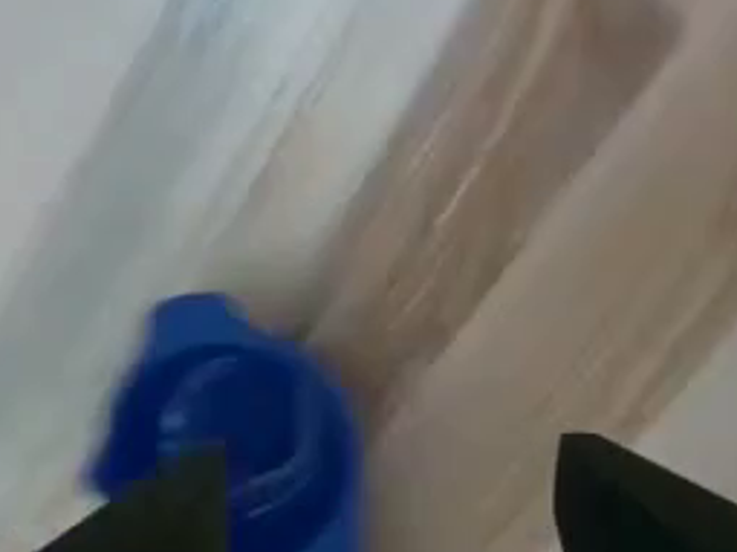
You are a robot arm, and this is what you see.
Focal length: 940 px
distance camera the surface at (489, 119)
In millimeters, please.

The surface at (489, 119) lies at roughly 191 mm from the camera.

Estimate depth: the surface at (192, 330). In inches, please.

The estimated depth of the surface at (192, 330) from the camera is 7.8 in.

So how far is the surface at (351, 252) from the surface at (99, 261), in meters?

The straight-line distance between the surface at (351, 252) and the surface at (99, 261) is 0.057 m.

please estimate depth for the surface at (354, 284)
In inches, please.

In this image, the depth of the surface at (354, 284) is roughly 7.9 in.

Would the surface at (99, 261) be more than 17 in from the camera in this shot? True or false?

False

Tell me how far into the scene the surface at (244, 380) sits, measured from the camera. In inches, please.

Measured from the camera, the surface at (244, 380) is 7.8 in away.

